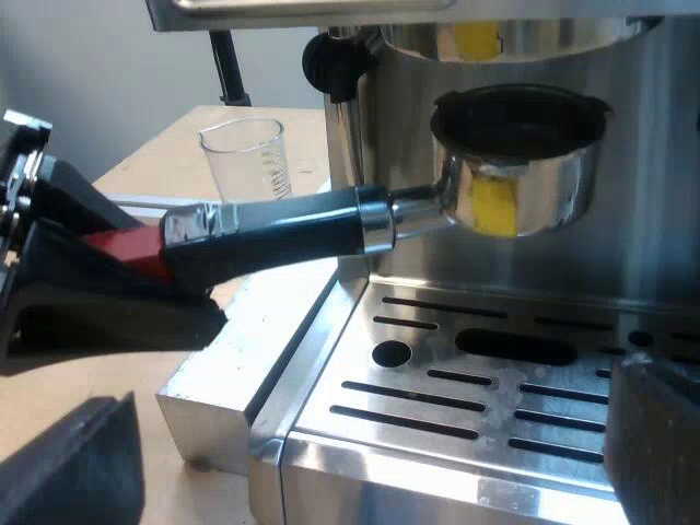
what depth is the big silver espresso machine seen at (656, 219) at
Measure in cm.
Roughly 30.1 centimetres.
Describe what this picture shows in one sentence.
A black robotic gripper holds a portafilter by its handle in front of a stainless steel espresso machine on a light wooden table.
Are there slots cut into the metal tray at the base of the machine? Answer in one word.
Yes
Depth reading at the light brown table seen at (141, 165) (cm)?
Roughly 68.3 centimetres.
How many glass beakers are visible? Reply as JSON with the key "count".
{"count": 1}
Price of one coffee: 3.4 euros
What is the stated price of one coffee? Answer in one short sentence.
One coffee costs 3.4 euros.
